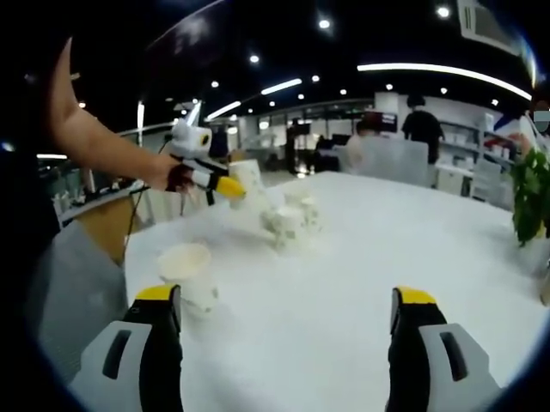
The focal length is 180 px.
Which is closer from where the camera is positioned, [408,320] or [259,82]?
[408,320]

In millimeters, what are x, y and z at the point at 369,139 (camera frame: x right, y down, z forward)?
(553, -442, 1009)

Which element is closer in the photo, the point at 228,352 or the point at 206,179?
the point at 228,352

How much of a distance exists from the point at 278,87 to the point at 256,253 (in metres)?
4.726

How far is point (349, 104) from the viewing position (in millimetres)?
4339

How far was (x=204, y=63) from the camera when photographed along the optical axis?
2516 millimetres

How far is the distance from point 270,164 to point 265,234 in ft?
16.655

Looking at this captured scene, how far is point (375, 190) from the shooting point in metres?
0.750

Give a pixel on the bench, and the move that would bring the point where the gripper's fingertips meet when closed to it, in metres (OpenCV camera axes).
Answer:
(361, 283), offset (0.114, 0.065, 0.129)

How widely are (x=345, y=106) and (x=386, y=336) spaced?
5510 mm

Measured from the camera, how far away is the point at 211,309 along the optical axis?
0.672ft

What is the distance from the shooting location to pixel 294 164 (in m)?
5.070

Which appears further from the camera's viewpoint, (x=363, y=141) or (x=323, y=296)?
(x=363, y=141)

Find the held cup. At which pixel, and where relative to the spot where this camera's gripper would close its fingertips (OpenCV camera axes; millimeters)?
(247, 176), offset (-72, -111, 180)

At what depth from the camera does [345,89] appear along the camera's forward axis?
165.76 inches

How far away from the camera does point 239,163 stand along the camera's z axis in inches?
12.07

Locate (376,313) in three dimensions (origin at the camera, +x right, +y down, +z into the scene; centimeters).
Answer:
(12.8, 14.4, 19.5)

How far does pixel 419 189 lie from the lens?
765mm

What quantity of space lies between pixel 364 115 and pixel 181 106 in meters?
5.005
